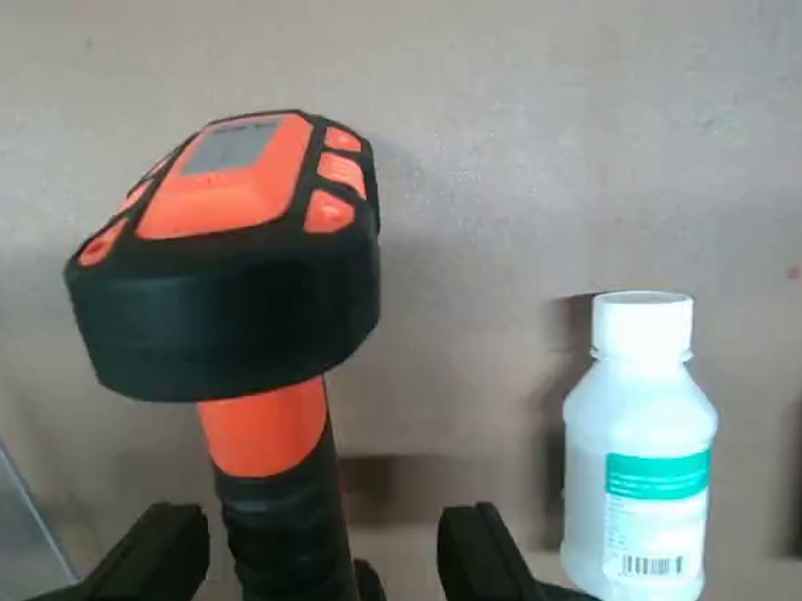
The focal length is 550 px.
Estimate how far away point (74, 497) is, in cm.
21.9
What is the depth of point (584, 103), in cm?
17.9
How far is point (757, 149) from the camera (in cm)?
18.2
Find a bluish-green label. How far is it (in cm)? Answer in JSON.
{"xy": [632, 477], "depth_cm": 16.7}
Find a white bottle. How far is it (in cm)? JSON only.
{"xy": [640, 417], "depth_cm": 16.5}
